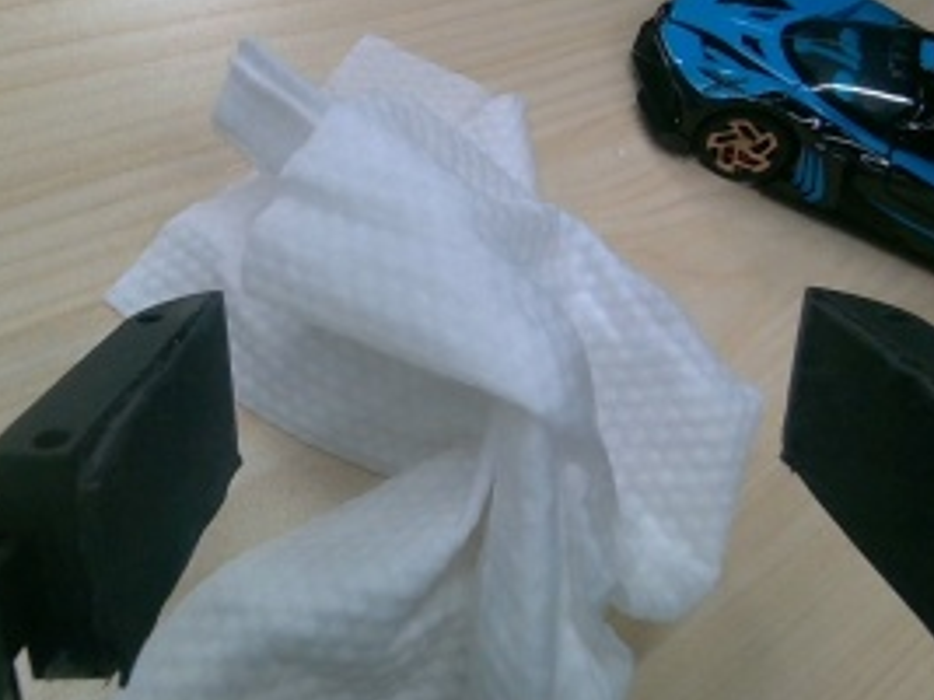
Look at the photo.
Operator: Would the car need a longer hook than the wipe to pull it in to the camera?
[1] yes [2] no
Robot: 1
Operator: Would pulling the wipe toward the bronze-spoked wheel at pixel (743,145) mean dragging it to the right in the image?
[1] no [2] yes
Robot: 2
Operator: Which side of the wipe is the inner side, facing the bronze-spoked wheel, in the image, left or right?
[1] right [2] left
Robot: 1
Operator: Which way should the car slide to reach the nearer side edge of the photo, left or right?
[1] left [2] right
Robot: 2
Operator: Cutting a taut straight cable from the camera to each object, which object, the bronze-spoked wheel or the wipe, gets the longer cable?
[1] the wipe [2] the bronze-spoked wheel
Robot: 2
